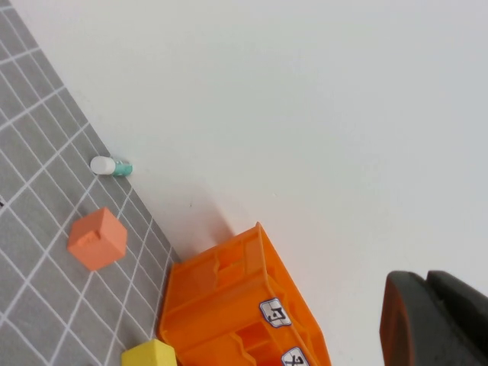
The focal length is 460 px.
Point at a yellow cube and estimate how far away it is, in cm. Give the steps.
Location: (153, 352)
Endpoints: (123, 352), (174, 352)
Span in pixels = 174 - 123 = 51 px
Physical span ~ 4.7 cm
Depth = focal length * physical span / span in pixels = 460 * 4.7 / 51 = 42.4 cm
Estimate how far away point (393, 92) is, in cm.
55.5
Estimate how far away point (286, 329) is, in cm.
47.3
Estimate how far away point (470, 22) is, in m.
0.52
